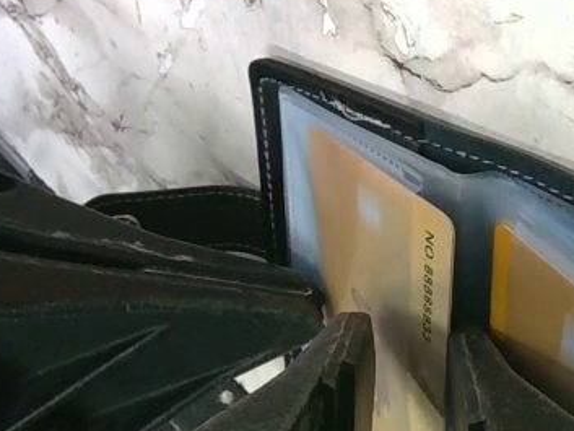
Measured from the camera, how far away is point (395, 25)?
137 millimetres

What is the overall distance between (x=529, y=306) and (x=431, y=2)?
2.27 inches

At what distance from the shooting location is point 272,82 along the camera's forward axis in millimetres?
174

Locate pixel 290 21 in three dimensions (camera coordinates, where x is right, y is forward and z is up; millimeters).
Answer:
(1, 166, 44)

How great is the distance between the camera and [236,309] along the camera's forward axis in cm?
16.8

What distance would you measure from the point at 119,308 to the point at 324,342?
0.187 feet

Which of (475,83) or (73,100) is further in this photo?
(73,100)

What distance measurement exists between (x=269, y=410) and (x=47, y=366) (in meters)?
0.100

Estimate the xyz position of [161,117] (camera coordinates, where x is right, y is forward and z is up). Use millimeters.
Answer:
(-39, 245, 32)

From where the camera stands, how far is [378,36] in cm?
14.2

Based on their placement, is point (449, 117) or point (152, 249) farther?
point (152, 249)

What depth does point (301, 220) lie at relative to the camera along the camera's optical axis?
0.586 ft

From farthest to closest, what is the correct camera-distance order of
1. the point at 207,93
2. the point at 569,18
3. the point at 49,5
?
the point at 49,5
the point at 207,93
the point at 569,18

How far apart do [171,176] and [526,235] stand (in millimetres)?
162

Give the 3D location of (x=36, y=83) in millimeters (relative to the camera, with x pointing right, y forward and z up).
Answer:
(-109, 347, 59)

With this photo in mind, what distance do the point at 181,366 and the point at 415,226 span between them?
76 millimetres

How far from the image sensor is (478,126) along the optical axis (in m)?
0.126

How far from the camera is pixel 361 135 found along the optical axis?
149mm

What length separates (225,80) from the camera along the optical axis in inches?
7.89

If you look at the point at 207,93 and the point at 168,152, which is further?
the point at 168,152

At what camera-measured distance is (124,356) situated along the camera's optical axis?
0.175 m

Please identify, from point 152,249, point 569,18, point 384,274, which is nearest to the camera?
point 569,18

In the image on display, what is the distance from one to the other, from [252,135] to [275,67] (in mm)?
30
